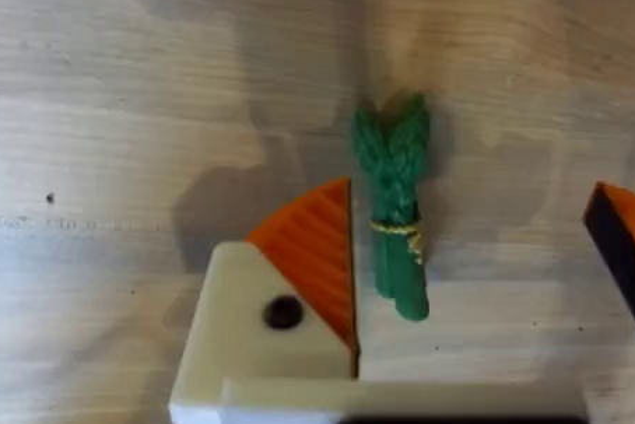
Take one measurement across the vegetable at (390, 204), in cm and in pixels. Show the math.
Real size: about 9.1 cm
Opposite edges: (390, 98), (390, 298)
Apparent size = 298 - 98 = 200 px
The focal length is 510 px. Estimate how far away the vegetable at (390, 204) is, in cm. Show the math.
Depth = focal length * real size / apparent size = 510 * 9.1 / 200 = 23.2 cm
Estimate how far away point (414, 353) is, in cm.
27.6
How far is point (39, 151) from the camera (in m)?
0.188
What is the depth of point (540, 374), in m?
0.314
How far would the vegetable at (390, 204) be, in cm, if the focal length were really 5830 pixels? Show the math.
Depth = focal length * real size / apparent size = 5830 * 9.1 / 200 = 265.3 cm
